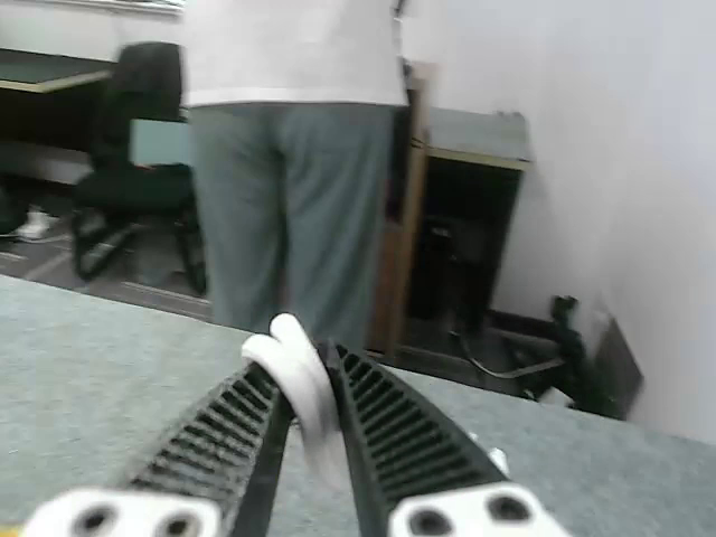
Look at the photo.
From the lens, the point at 112,112 is about 174.6 centimetres away.
Between the point at 421,293 and the point at 232,101, the greater distance from the camera belongs to the point at 421,293.
Measured from the camera, the point at 225,44 is 72.3 centimetres away.
From the lens, the point at 176,144 is about 173.6 centimetres away.
